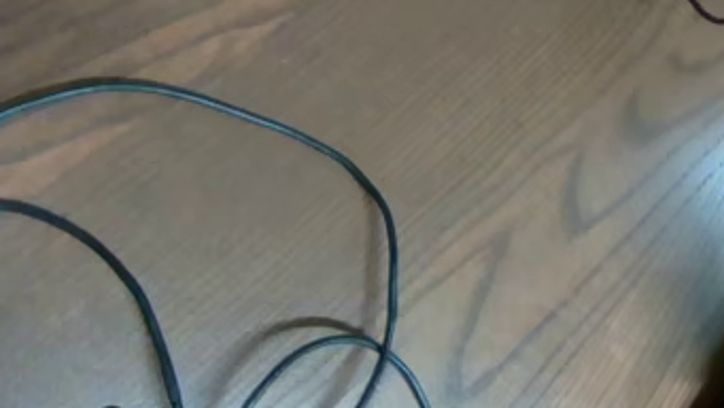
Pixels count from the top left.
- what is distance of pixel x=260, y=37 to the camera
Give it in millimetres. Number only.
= 386
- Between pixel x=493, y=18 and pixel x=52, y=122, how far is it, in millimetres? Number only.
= 271
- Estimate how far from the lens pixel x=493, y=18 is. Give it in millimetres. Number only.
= 450
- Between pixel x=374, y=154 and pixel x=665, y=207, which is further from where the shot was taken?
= pixel x=665, y=207
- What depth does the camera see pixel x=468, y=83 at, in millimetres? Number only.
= 434
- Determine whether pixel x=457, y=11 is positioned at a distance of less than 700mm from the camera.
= yes
